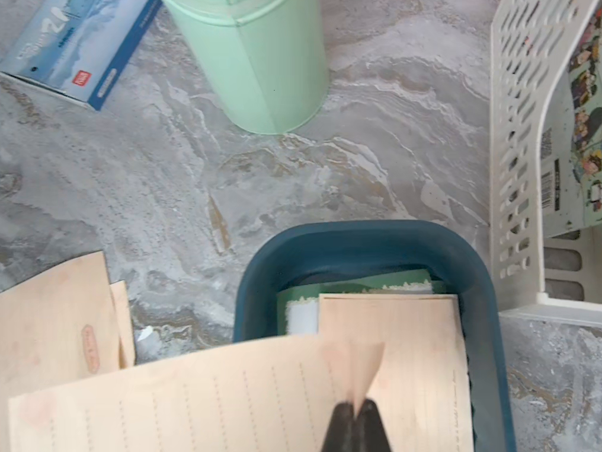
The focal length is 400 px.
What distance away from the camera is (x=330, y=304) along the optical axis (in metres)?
0.31

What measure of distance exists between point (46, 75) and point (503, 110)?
41.8cm

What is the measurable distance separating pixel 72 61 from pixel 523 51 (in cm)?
40.4

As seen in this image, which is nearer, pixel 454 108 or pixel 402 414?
pixel 402 414

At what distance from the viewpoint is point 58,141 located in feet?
1.32

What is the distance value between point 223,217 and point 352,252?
0.12m

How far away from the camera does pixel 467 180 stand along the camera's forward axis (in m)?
0.33

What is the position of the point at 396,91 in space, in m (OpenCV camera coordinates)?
(0.091, -0.120, 0.362)

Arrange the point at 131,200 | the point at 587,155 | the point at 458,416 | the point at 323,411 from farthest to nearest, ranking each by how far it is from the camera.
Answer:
the point at 131,200
the point at 458,416
the point at 587,155
the point at 323,411

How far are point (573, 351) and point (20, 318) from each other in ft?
1.43

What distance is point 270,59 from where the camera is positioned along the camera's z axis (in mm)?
271

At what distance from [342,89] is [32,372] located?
0.33 m

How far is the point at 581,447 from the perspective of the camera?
0.27m

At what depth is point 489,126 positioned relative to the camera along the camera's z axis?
1.107ft

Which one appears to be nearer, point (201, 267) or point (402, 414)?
point (402, 414)

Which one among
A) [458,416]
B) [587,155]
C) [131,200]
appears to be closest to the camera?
[587,155]

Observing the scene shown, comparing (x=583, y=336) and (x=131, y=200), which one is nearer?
(x=583, y=336)

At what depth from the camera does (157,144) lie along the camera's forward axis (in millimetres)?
385

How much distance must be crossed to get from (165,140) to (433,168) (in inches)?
9.69

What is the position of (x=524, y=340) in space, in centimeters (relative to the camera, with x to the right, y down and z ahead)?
(17.5, 8.3, 29.4)

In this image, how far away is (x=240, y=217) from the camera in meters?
0.36

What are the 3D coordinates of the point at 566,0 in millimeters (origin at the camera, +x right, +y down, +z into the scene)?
(156, -124, 206)

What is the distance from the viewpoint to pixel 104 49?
40.2 centimetres
